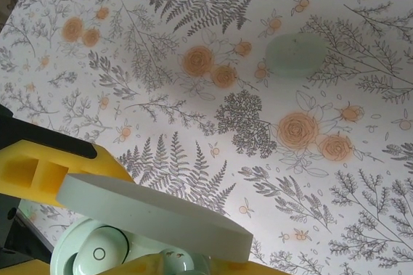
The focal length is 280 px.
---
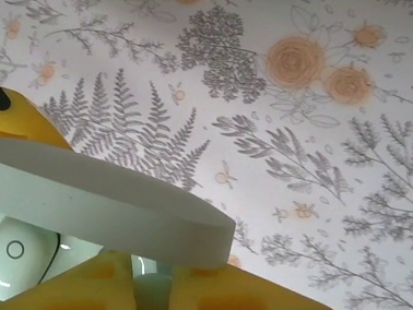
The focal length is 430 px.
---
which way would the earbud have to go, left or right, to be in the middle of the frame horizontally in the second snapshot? Right
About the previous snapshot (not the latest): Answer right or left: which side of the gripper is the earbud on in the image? Left
